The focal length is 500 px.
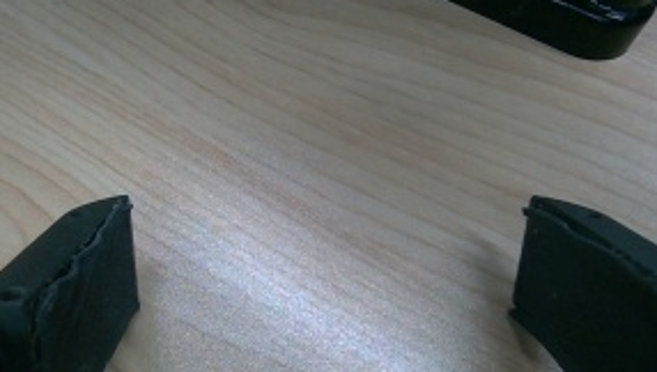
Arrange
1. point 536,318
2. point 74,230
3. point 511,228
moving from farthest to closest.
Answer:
1. point 511,228
2. point 536,318
3. point 74,230

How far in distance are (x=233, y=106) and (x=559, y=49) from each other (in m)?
0.09

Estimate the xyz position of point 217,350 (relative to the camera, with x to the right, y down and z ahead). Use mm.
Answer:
(-22, 32, 96)

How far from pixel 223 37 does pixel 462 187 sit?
2.95 inches

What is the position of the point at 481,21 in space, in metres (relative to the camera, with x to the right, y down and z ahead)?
(0.043, -0.046, 0.146)

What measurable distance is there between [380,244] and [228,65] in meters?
0.06

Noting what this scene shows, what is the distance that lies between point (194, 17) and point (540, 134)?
0.321ft

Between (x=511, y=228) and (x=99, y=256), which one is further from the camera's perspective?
(x=511, y=228)

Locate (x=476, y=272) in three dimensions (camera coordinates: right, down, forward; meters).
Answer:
(0.031, 0.018, 0.108)

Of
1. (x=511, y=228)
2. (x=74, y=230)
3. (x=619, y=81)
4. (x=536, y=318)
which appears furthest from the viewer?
(x=619, y=81)

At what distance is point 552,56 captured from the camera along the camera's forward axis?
141 mm

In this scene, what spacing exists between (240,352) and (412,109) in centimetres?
7.2

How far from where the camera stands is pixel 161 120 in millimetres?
122

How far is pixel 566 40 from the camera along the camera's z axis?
139mm

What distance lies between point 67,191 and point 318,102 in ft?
0.21

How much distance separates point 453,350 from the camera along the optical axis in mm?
100

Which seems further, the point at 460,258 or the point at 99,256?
the point at 460,258

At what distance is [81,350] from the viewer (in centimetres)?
6.6

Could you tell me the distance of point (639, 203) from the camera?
11.9 centimetres

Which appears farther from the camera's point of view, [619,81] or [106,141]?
[619,81]

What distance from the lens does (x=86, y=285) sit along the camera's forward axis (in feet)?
0.22

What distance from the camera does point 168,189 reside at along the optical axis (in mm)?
112

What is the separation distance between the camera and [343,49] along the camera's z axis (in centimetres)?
13.7
